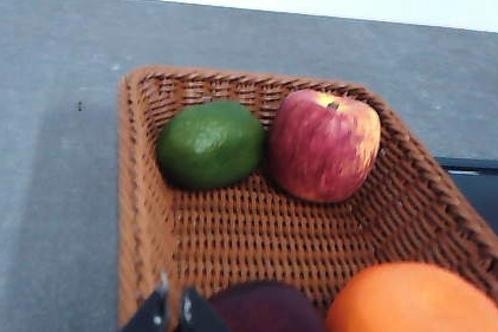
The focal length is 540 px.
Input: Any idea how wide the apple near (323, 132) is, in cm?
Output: roughly 6.8 centimetres
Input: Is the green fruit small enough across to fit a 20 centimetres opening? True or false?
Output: True.
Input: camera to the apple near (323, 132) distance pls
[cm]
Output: Approximately 33.2 centimetres.
